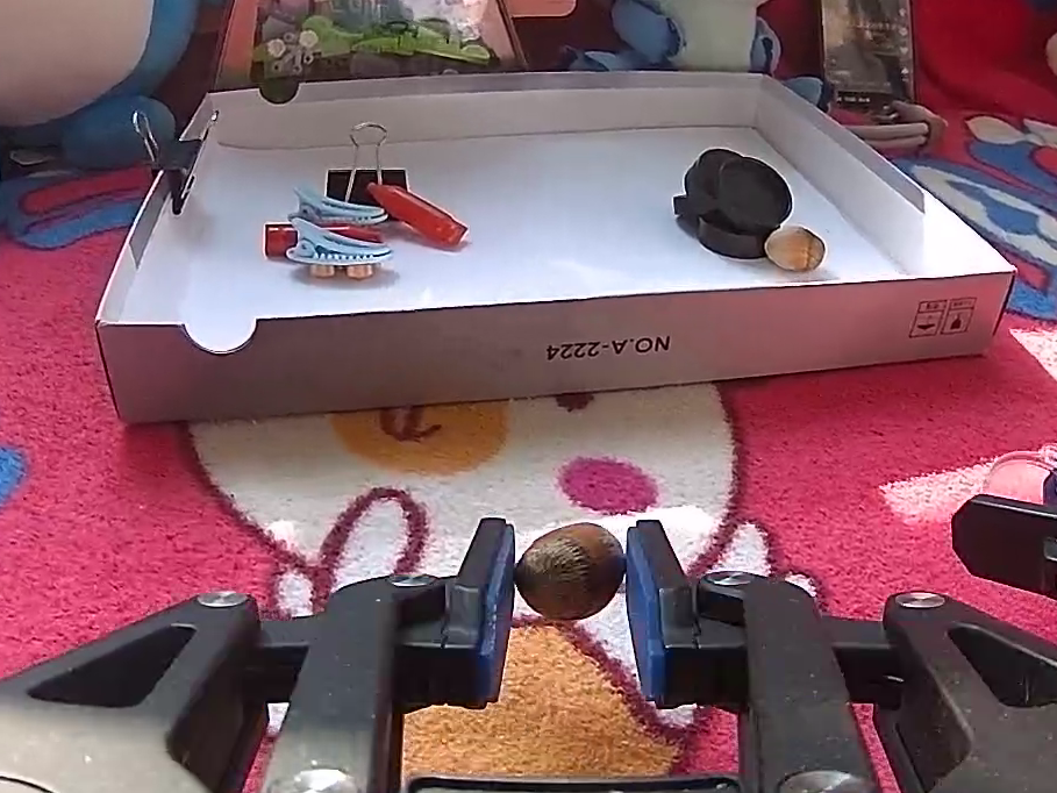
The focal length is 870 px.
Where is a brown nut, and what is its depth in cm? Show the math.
Location: (568, 572)
Edge pixels: (551, 531), (592, 614)
Size in the image = sqrt((592 - 551)**2 + (614 - 531)**2) = 93 px
True size ~ 1.6 cm
Distance = focal length * true size / size in the image = 870 * 1.6 / 93 = 15.0 cm
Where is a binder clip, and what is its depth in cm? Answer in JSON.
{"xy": [365, 172], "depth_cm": 35.0}
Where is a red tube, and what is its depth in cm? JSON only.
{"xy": [416, 213], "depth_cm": 33.3}
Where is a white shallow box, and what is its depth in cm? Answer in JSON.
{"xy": [558, 342], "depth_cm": 24.9}
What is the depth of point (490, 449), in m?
0.240
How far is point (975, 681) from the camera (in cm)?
7.3
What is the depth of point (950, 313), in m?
0.281
